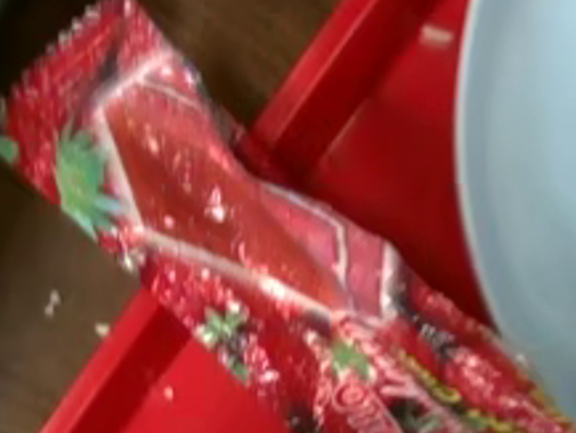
Estimate the depth separation of the spot at pixel (30,431) relative to the spot at pixel (468,365).
~29 millimetres.
Guess how far the spot at pixel (102,282) is from the lens.
~183 millimetres.
For this image, is the spot at pixel (187,54) less than 300 millimetres away from the camera?
Yes.
How far from the camera would you say the spot at pixel (70,189) is?
~153 millimetres.
